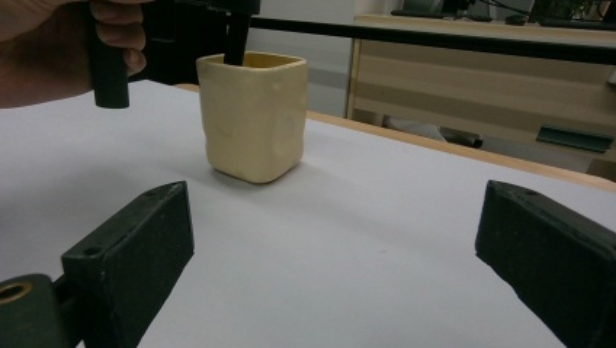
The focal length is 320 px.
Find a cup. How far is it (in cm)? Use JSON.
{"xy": [253, 93], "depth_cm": 25.9}
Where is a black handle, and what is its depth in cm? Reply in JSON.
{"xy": [108, 67], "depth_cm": 23.4}
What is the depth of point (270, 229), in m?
0.252
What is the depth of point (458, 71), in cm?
126.9
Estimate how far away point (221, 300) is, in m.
0.190
